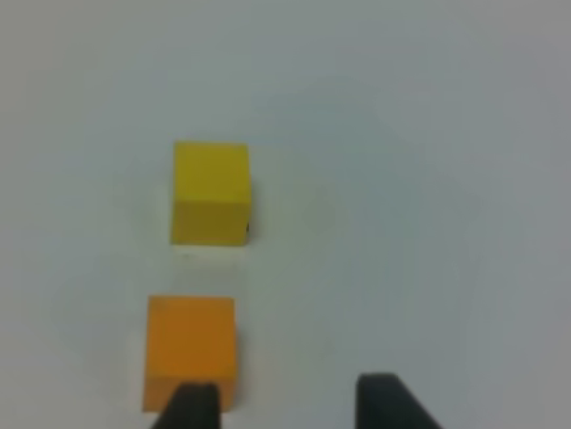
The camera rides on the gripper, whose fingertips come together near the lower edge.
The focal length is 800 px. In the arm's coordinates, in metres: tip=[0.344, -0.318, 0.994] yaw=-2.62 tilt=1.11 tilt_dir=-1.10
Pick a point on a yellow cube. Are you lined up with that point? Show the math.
Yellow cube: pixel (210, 189)
Where the gripper would land if lowered vertically: below the picture
Error right in the picture: about 0.003 m
Error up in the picture: about 0.220 m
Picture right, in the arm's axes = (cos(yaw), sin(yaw)) = (cos(-2.62), sin(-2.62)) = (-0.867, -0.498)
Picture up, in the arm's axes = (-sin(yaw), cos(yaw)) = (0.498, -0.867)
Move = error right * picture right + error up * picture up = 0.003 * (-0.867, -0.498) + 0.220 * (0.498, -0.867) = (0.107, -0.192) m
New position = tip + move = (0.344, -0.318) + (0.107, -0.192) = (0.451, -0.510) m
Length of the move = sqrt(0.107^2 + (-0.192)^2) = 0.220 m
Lined up (within 0.02 m)? 0.220 >= 0.02, so no
